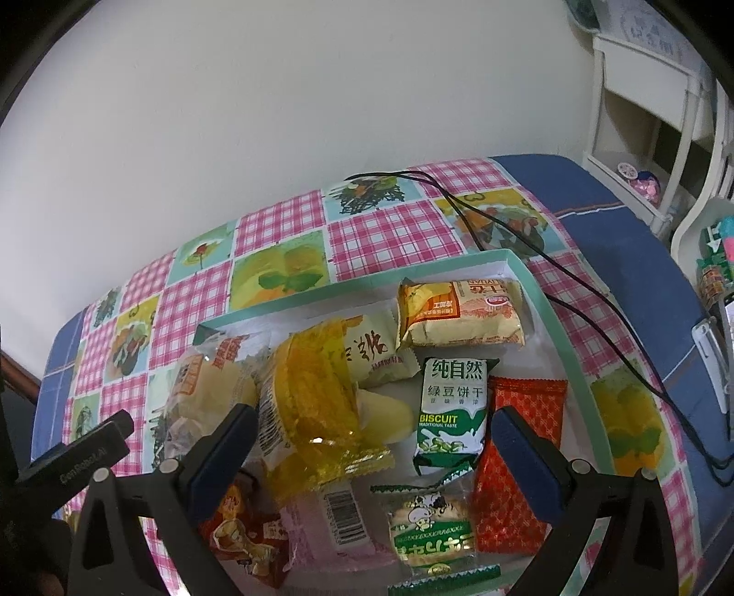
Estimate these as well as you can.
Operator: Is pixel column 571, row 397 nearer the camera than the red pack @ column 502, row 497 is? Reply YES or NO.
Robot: NO.
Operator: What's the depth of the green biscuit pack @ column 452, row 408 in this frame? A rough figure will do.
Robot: 16 centimeters.
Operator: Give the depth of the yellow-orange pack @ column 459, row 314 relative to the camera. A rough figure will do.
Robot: 17 centimeters.
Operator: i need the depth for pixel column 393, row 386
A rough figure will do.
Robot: 19 centimeters.
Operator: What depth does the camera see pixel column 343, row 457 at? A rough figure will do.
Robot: 11 centimeters.
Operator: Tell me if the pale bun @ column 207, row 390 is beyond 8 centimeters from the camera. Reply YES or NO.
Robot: YES.
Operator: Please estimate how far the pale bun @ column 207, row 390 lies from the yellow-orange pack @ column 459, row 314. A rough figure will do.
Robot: 16 centimeters.
